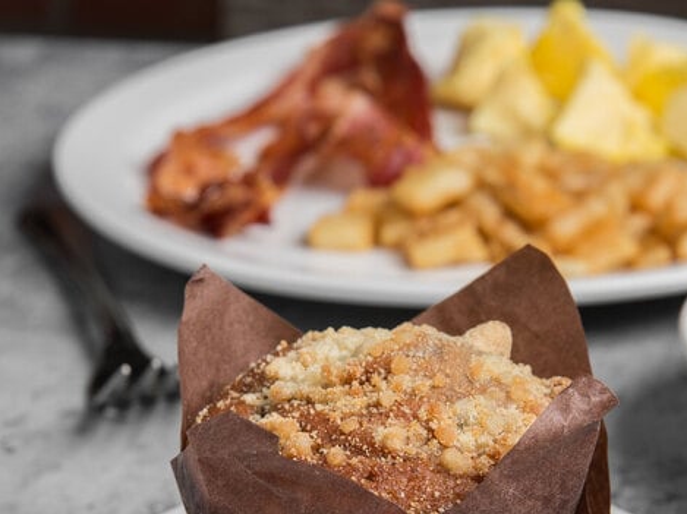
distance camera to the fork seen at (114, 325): 32 inches
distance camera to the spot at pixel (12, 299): 34 inches
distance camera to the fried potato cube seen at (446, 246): 32 inches
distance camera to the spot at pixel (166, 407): 30 inches
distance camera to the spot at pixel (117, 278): 34 inches
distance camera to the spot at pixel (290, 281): 31 inches
